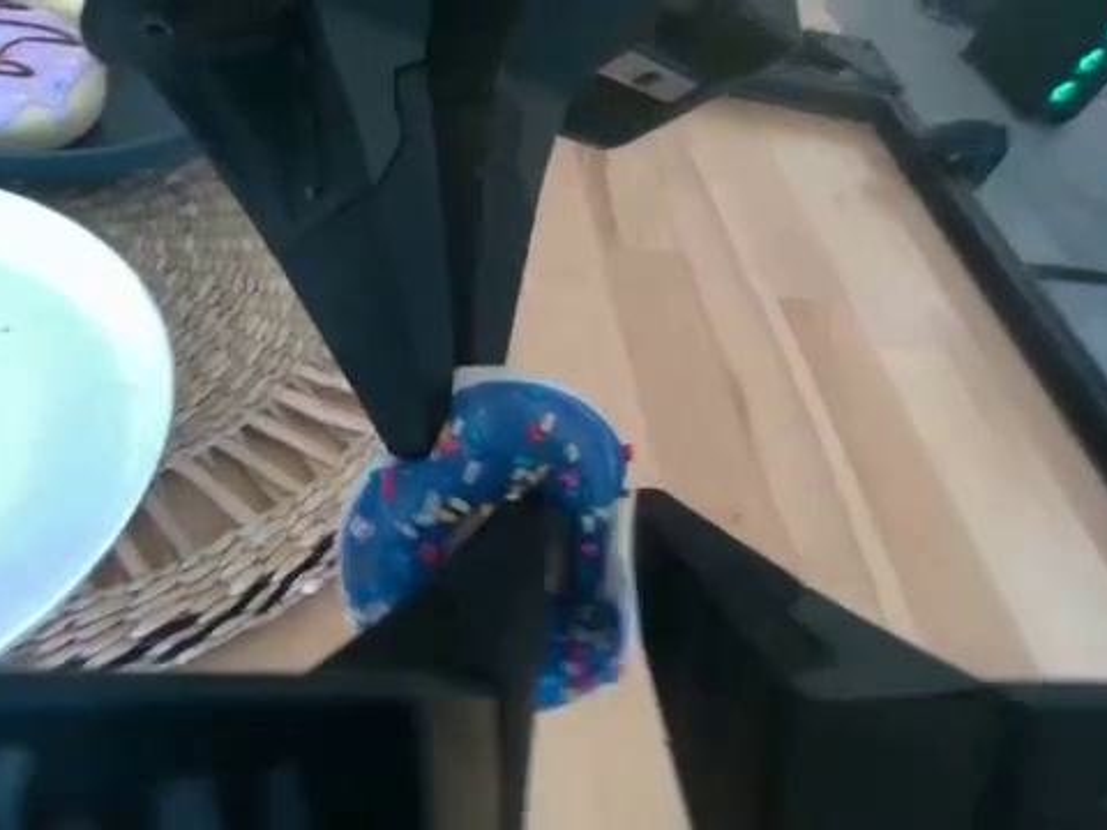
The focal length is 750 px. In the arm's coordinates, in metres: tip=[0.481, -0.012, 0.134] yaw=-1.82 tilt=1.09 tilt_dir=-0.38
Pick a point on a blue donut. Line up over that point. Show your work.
Blue donut: at (455, 478)
Where the gripper would land: (577, 540)
Offset right in the image ≈ -0.019 m
Offset up in the image ≈ 0.005 m
Image right, in the arm's axes = (cos(yaw), sin(yaw)) = (cos(-1.82), sin(-1.82)) = (-0.247, -0.969)
Image up, in the arm's axes = (-sin(yaw), cos(yaw)) = (0.969, -0.247)
Move = offset right × image right + offset up × image up = -0.019 × (-0.247, -0.969) + 0.005 × (0.969, -0.247) = (0.010, 0.017) m
Goal = tip + move = (0.481, -0.012) + (0.010, 0.017) = (0.491, 0.005) m
Length of the move = √(0.010² + 0.017²) = 0.01972 m
Lined up before the move (within 0.02 m)? 0.01972 < 0.02, so yes
